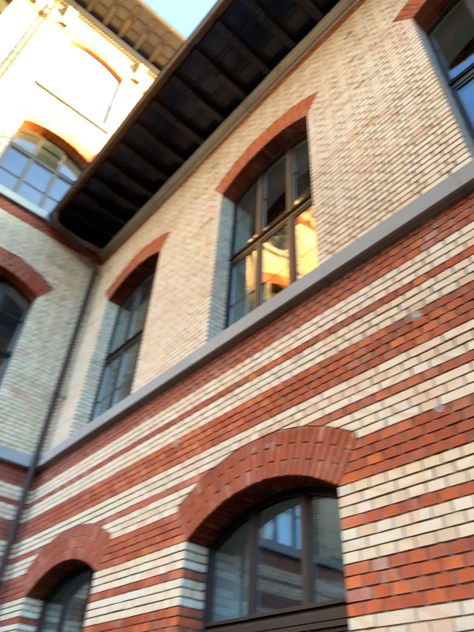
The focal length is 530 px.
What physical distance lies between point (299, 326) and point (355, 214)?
114 centimetres

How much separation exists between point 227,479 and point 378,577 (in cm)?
169

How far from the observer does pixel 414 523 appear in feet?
9.73

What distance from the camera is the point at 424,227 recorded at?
4035 mm

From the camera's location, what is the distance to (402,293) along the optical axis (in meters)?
3.90

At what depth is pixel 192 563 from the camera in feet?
14.8

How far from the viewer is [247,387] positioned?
482cm

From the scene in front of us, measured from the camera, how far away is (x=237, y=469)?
4.36m

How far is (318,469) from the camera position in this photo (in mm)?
3709

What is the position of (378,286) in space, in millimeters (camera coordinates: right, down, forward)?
(1113, -183, 4141)

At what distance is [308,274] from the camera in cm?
488

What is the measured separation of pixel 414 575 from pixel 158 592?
7.86ft

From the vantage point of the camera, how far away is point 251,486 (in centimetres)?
423

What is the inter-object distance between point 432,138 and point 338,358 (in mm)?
2045

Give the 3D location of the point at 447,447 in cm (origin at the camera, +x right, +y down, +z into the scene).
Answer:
(122, 79, 305)

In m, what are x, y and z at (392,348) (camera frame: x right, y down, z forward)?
(1.11, 0.27, 3.72)
